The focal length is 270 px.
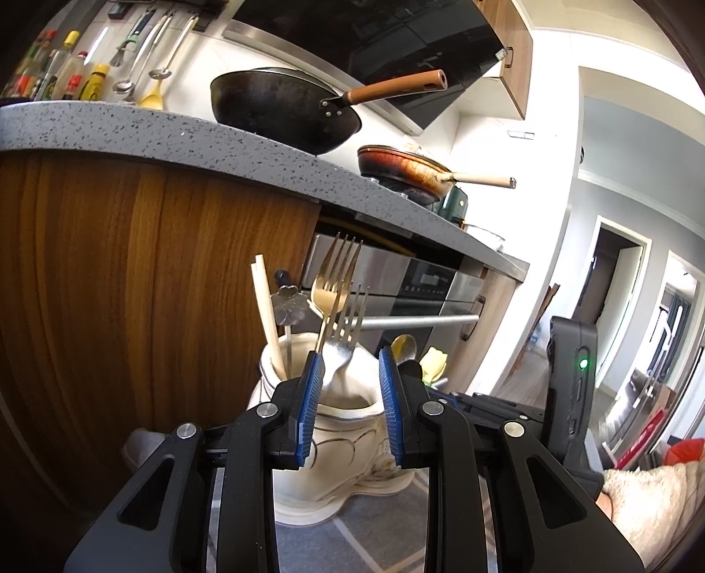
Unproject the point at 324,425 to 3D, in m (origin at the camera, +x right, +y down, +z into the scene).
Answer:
(-0.015, 0.070, 0.129)

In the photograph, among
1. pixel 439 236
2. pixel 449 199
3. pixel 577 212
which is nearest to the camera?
pixel 439 236

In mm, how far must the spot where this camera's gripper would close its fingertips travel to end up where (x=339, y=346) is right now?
62

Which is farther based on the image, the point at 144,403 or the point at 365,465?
the point at 144,403

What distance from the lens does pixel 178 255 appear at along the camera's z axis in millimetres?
236

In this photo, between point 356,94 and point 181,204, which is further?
point 356,94

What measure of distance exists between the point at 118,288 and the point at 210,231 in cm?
11.9

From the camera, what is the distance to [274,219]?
29.1 cm

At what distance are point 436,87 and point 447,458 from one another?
413 millimetres

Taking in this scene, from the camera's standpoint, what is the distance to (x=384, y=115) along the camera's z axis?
0.925 meters

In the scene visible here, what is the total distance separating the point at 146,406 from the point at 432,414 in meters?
0.368

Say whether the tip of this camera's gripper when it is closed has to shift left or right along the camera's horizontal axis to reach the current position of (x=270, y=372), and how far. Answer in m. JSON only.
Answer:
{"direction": "left", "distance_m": 0.045}

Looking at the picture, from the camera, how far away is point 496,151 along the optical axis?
1.082m

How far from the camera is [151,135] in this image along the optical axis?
151 mm

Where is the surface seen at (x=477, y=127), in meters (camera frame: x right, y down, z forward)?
(0.668, -0.878, 1.150)

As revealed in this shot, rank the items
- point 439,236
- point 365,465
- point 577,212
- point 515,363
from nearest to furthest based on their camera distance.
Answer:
point 365,465 < point 439,236 < point 515,363 < point 577,212

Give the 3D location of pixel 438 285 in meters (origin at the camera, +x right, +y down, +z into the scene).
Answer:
(0.188, -0.013, 0.576)

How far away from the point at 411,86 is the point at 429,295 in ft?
1.353

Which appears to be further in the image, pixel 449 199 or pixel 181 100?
pixel 449 199

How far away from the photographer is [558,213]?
0.880 meters

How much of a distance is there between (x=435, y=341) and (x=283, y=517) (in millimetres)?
603

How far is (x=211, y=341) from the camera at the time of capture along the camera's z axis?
0.296 m

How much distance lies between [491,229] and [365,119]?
74.2cm

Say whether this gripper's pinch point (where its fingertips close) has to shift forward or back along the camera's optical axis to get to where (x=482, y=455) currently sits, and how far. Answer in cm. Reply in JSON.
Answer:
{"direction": "back", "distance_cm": 6.9}

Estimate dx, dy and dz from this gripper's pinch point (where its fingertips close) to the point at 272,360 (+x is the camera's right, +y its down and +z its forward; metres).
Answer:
(-0.045, 0.004, 0.016)

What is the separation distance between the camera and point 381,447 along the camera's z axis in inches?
6.99

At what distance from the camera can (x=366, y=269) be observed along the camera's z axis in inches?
16.29
